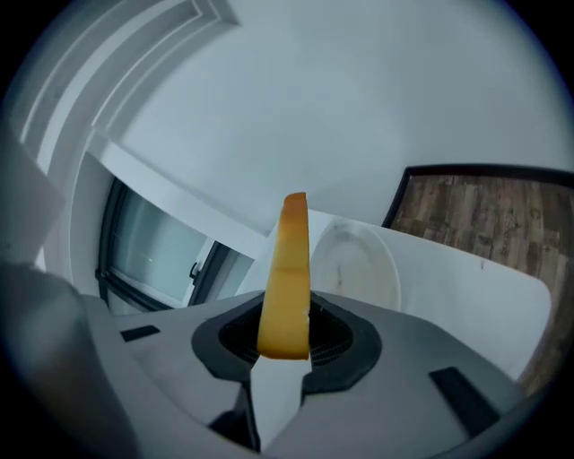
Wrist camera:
Question: how far away is pixel (348, 223) from the camera in this shot
In cm, please.
Answer: Close to 21 cm.

Question: Given pixel (242, 165) and the white plate, return the one farther from the camera.
Answer: Pixel (242, 165) is further.

Question: For this image, determine the depth of pixel (166, 280). In cm, please.
Answer: Approximately 75 cm.

